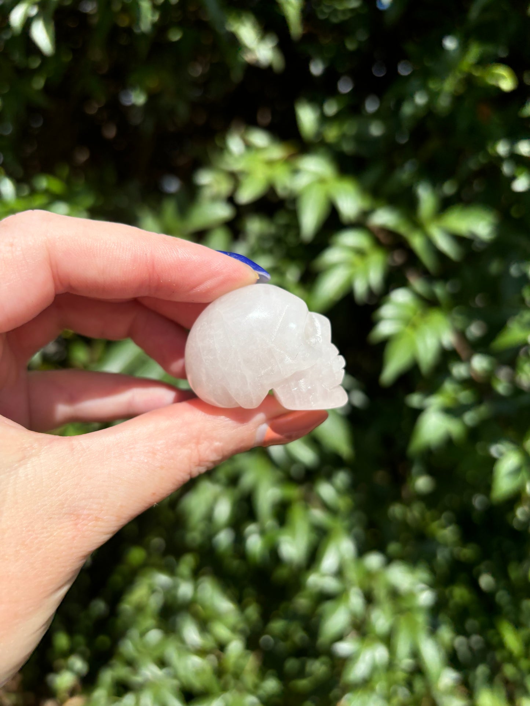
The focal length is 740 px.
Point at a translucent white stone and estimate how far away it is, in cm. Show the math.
Pixel: (263, 351)
Edges: (189, 336), (343, 370)
Size in the image = √((343 - 189)² + (370 - 336)²) = 158 px
Physical size ≈ 4.0 cm
Depth = focal length · physical size / size in the image = 740 · 4.0 / 158 = 18.7 cm
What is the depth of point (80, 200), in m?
0.244
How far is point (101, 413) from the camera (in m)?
0.220
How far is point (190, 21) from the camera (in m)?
0.237
